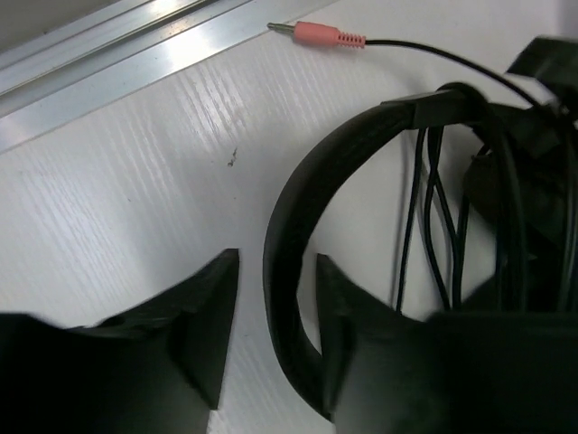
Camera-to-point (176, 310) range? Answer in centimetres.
8.1 cm.

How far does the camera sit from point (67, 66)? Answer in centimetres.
16.5 cm.

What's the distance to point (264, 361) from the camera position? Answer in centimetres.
19.6 cm.

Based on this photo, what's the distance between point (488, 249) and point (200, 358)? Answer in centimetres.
18.2 cm.

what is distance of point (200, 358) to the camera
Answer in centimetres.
8.6 cm.

